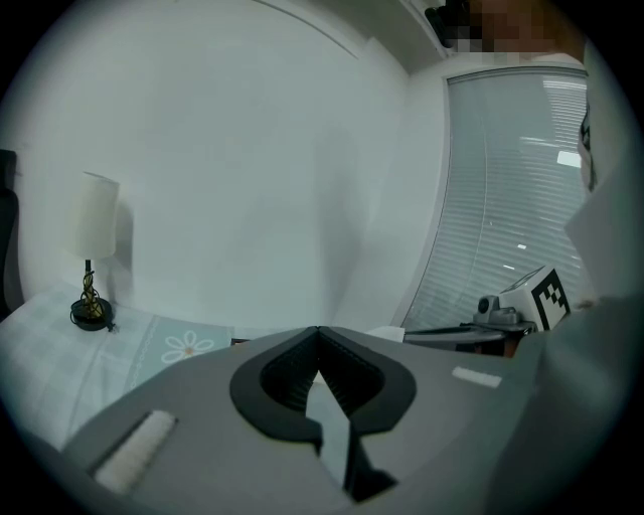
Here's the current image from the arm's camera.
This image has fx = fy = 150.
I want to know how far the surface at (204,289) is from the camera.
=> Approximately 0.404 metres.
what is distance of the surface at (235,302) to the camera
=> I'd estimate 0.469 metres.
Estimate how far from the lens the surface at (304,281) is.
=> Close to 0.598 metres.
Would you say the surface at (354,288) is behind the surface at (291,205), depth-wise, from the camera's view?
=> Yes.
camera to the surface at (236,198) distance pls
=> That's 0.398 metres.
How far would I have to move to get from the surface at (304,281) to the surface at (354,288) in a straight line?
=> 0.254 metres or so.
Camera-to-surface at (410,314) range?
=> About 0.492 metres from the camera.
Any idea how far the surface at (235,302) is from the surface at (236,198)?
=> Approximately 0.338 metres.
